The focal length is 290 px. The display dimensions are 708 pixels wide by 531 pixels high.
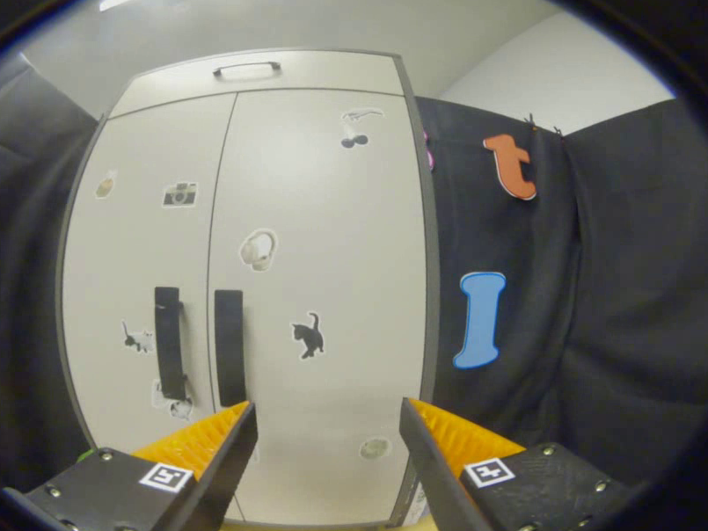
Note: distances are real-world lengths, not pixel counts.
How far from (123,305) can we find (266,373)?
0.730 feet

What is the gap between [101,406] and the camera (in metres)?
0.252

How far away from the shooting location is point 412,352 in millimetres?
317

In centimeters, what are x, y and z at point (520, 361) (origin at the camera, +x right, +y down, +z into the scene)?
(52.4, 32.0, 71.7)

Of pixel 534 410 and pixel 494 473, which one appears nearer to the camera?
pixel 494 473

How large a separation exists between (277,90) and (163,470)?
0.486 meters

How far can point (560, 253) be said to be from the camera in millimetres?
759

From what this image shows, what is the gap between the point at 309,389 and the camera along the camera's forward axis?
29.7 cm

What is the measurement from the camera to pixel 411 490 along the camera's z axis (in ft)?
0.956

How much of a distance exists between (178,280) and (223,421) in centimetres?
24.3

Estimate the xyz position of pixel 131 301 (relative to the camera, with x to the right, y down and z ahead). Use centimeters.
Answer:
(-28.9, 4.7, 28.2)

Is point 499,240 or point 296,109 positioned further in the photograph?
point 499,240

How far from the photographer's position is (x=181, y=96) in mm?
325

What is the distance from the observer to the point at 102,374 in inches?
10.31

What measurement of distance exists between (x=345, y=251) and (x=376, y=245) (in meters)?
0.038

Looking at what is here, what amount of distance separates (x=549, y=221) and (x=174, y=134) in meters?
1.055

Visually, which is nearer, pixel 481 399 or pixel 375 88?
pixel 375 88

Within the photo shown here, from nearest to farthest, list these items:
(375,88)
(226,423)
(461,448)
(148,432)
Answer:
(461,448), (226,423), (148,432), (375,88)

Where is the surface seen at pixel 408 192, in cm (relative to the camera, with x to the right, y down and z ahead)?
(7.0, -10.5, 34.1)

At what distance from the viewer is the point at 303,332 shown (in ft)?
0.999

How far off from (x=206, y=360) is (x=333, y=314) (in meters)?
0.170

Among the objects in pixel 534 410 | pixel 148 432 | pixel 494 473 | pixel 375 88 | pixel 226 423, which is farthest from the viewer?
pixel 534 410

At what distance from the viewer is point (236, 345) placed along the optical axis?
26.0 cm
